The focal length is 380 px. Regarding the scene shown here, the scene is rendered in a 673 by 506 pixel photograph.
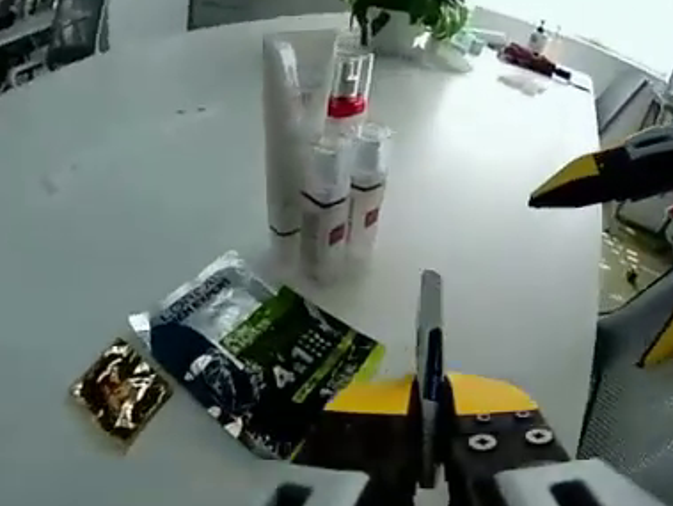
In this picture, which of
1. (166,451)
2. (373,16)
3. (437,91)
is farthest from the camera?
(373,16)

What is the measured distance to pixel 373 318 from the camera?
11.22 inches

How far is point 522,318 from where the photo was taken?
11.39 inches

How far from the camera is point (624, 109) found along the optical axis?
72.4 cm

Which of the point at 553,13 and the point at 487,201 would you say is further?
the point at 553,13

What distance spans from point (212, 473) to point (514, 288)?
289 millimetres

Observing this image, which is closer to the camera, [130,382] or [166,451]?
[166,451]

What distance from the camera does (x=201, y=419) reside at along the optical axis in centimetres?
21.4

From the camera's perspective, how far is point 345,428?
80 millimetres

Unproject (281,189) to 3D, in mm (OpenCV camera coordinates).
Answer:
(-41, -45, 270)

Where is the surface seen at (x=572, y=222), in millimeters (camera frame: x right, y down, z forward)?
(294, -32, 402)

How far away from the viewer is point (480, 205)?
410mm

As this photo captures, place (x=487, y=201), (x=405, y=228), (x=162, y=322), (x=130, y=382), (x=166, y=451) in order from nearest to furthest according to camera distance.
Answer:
1. (x=166, y=451)
2. (x=130, y=382)
3. (x=162, y=322)
4. (x=405, y=228)
5. (x=487, y=201)

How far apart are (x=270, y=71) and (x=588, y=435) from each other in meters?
0.34

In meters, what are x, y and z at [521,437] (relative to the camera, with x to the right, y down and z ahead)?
(0.036, 0.041, 0.066)

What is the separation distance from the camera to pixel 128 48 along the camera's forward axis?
0.81 m

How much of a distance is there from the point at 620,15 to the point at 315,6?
216.6 centimetres

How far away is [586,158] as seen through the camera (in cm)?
18.5

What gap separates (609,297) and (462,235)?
1494 millimetres

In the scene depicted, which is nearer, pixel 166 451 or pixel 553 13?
pixel 166 451

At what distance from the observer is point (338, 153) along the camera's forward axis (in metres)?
0.24

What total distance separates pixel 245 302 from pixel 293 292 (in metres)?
0.04
